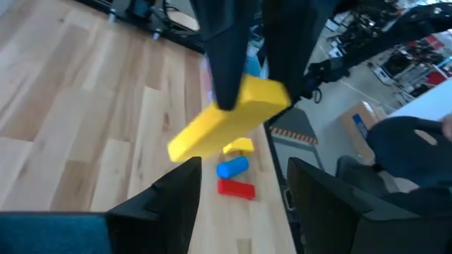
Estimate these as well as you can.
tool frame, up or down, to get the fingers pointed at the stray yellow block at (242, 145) It's down in the gripper's frame.
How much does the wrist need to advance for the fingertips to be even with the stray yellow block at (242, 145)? Something like 34.6cm.
